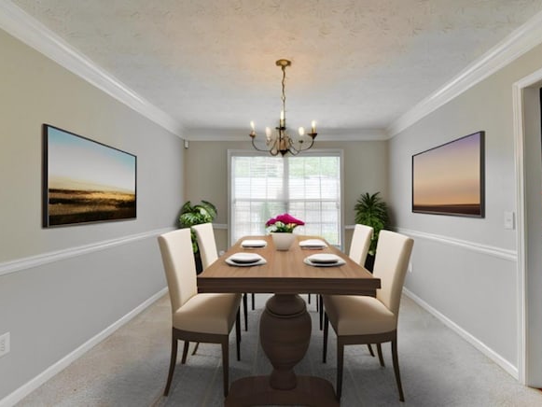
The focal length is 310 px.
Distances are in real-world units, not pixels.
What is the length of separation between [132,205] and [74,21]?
73.2 inches

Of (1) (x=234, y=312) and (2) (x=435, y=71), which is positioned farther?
(2) (x=435, y=71)

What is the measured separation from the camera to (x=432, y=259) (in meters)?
3.64

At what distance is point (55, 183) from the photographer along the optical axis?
89.6 inches

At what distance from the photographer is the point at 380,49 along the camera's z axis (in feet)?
8.11

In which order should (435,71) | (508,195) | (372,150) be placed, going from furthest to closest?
(372,150)
(435,71)
(508,195)

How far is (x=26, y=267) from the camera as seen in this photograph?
202 cm

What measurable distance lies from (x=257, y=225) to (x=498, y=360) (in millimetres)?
3633

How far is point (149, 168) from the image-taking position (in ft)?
12.8

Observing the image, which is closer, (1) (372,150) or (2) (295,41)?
(2) (295,41)

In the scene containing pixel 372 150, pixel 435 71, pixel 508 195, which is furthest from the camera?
pixel 372 150

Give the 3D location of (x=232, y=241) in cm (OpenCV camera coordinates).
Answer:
(-65, 64, 530)

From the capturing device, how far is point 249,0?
6.07 ft

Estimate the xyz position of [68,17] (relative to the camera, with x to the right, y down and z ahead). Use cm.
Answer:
(-130, -120, 200)

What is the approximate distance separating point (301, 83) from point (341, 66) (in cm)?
50

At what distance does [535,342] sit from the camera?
87.1 inches

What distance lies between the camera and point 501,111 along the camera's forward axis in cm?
249

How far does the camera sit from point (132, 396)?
2.02 metres

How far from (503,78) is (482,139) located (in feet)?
1.60

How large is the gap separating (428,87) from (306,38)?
5.65 ft

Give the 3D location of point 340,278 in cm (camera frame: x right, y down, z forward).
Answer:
(36, 39, 163)

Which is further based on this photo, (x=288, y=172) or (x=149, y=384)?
(x=288, y=172)

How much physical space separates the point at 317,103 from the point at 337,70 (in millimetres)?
934
